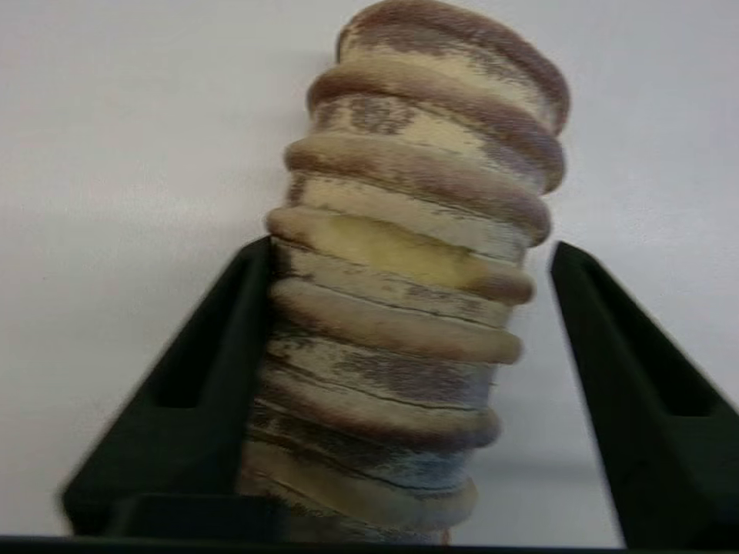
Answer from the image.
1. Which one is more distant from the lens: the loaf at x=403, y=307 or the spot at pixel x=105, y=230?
the spot at pixel x=105, y=230
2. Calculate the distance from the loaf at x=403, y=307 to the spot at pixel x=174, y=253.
101 mm
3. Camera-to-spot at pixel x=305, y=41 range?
175 mm
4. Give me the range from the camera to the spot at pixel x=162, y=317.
171 mm
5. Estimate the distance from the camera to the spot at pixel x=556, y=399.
177 mm
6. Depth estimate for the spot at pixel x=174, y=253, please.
172 mm
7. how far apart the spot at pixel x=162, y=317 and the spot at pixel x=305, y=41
109 mm
